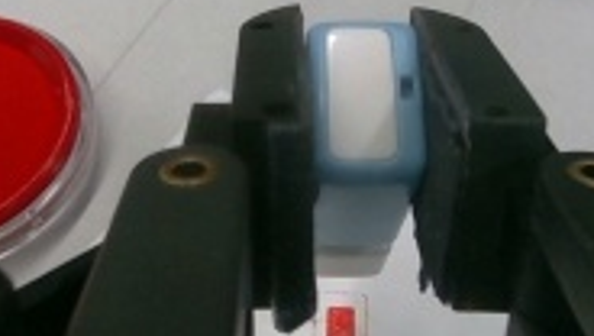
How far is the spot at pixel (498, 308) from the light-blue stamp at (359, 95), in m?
0.035 metres.
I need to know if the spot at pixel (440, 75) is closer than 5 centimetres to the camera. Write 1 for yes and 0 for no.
0
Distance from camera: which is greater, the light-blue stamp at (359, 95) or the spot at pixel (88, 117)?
The spot at pixel (88, 117).
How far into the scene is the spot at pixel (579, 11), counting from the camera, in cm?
23.6 centimetres.
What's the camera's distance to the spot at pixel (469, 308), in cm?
9.4 centimetres.
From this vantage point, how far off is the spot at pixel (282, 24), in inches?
4.2 inches.
